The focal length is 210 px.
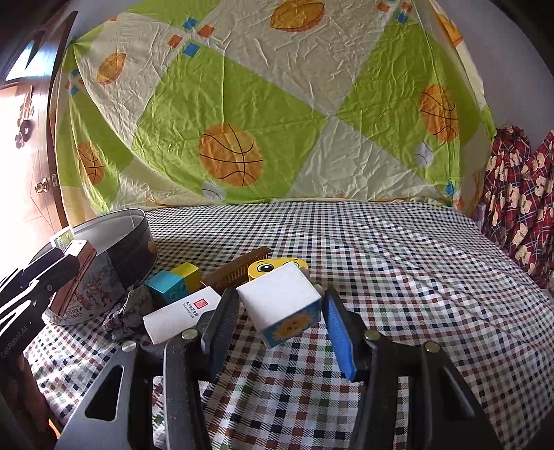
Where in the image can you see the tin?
(114,242)

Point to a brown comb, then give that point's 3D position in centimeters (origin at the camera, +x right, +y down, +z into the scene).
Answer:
[239, 270], at (-4.5, 3.6, 23.6)

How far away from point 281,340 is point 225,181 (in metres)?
0.46

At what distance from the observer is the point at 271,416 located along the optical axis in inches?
4.08

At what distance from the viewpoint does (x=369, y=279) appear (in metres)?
0.23

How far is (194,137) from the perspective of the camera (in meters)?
0.44

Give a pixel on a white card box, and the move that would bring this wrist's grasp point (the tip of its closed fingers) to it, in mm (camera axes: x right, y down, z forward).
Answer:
(182,313), offset (-85, 28, 33)

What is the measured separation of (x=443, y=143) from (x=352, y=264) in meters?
0.45

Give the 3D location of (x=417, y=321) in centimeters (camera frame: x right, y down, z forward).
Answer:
(13.4, 8.1, 16.4)

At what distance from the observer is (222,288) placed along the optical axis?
22.0cm

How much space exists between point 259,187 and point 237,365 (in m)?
0.42

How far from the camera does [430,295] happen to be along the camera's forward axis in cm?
18.9

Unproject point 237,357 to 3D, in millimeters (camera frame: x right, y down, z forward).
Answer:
(-34, 96, 152)

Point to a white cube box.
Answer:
[282,305]

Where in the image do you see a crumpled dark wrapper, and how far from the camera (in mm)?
[132,305], 157 mm

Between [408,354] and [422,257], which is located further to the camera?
[422,257]

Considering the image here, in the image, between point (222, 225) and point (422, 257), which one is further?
point (222, 225)

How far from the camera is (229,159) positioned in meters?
0.47

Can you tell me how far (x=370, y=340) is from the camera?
7.1 cm

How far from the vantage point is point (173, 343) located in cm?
6.7

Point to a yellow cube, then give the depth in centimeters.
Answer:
(189, 273), 22.3 centimeters

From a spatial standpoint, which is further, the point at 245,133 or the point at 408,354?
the point at 245,133

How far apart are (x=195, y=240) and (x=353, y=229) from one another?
0.28 m
